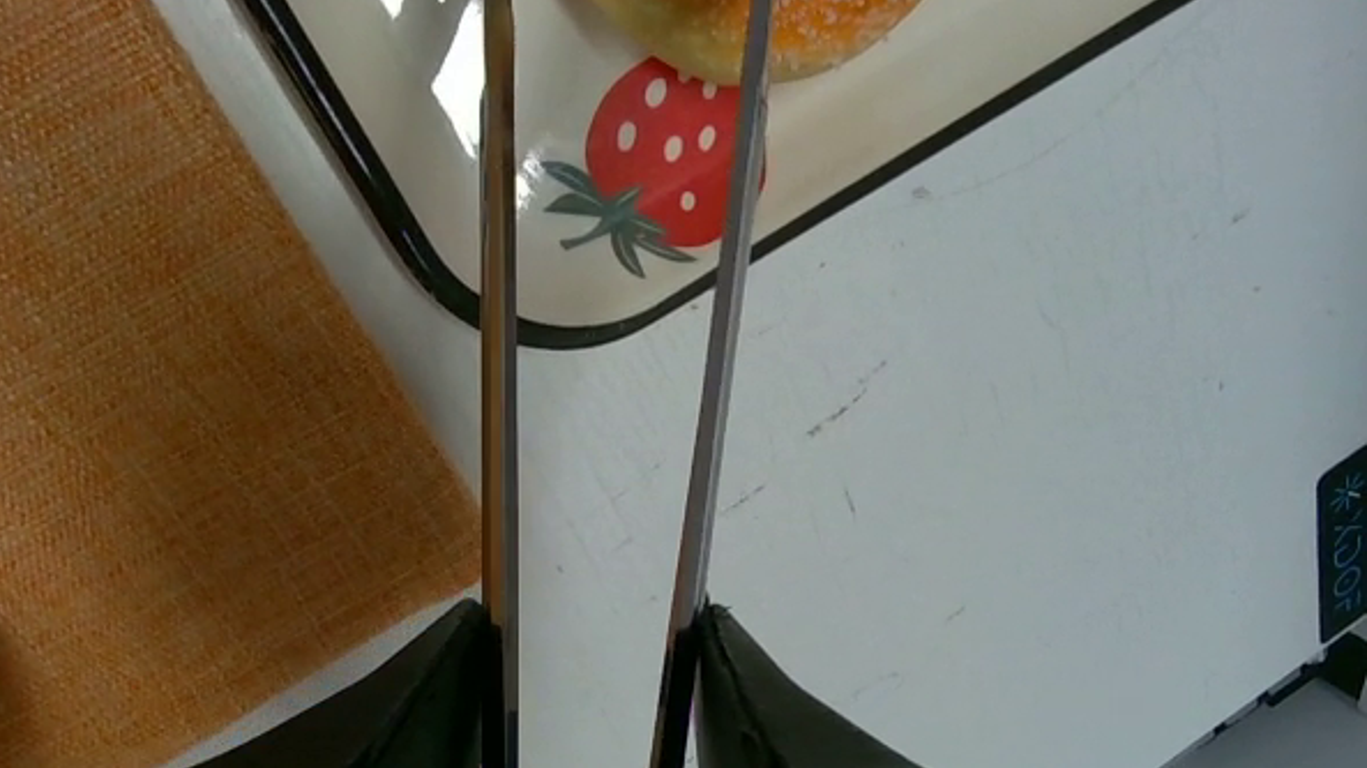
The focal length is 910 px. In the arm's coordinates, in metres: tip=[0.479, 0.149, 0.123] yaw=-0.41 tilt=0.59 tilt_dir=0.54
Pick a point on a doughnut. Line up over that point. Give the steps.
Doughnut: at (683, 3)
Spot straight below the gripper: (469, 439)
Offset right in the picture ≈ 0.043 m
Offset up in the picture ≈ 0.098 m
Picture right, in the arm's axes = (cos(yaw), sin(yaw)) = (cos(-0.41), sin(-0.41)) = (0.917, -0.399)
Picture up, in the arm's axes = (-sin(yaw), cos(yaw)) = (0.399, 0.917)
Move = offset right × picture right + offset up × picture up = 0.043 × (0.917, -0.399) + 0.098 × (0.399, 0.917) = (0.079, 0.073) m
Goal = tip + move = (0.479, 0.149) + (0.079, 0.073) = (0.558, 0.222) m
Length of the move = √(0.079² + 0.073²) = 0.108 m
Lined up to begin with (within 0.02 m)? 0.108 ≥ 0.02, so no
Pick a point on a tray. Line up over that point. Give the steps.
Tray: at (369, 31)
Spot straight below the gripper: (469, 439)
Offset right in the picture ≈ -0.016 m
Offset up in the picture ≈ 0.094 m
Picture right, in the arm's axes = (cos(yaw), sin(yaw)) = (cos(-0.41), sin(-0.41)) = (0.917, -0.399)
Picture up, in the arm's axes = (-sin(yaw), cos(yaw)) = (0.399, 0.917)
Move = offset right × picture right + offset up × picture up = -0.016 × (0.917, -0.399) + 0.094 × (0.399, 0.917) = (0.023, 0.093) m
Goal = tip + move = (0.479, 0.149) + (0.023, 0.093) = (0.502, 0.242) m
Length of the move = √(0.023² + 0.093²) = 0.096 m
Lined up to begin with (within 0.02 m)? 0.096 ≥ 0.02, so no
